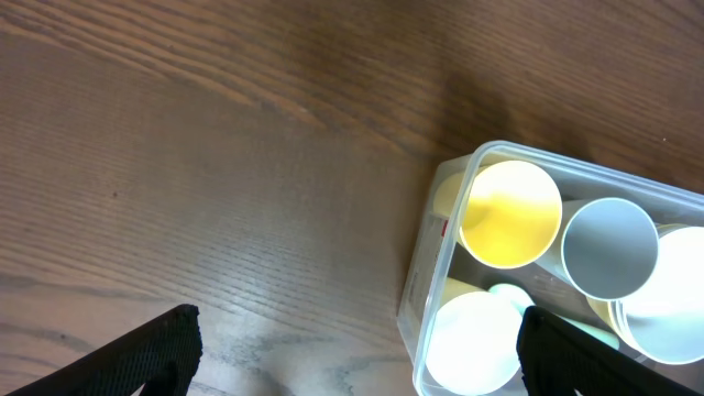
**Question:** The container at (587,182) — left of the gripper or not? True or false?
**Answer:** false

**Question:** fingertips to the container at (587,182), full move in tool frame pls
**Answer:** 0.170 m to the right, 0.031 m down, 0.168 m forward

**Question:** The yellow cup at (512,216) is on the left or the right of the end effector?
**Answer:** right

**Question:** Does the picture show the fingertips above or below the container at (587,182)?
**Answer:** below

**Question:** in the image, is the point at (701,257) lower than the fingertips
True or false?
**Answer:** false

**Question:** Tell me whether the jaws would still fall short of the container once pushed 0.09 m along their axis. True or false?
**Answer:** true

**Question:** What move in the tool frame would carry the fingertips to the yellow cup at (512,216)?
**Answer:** 0.129 m to the right, 0.069 m down, 0.185 m forward

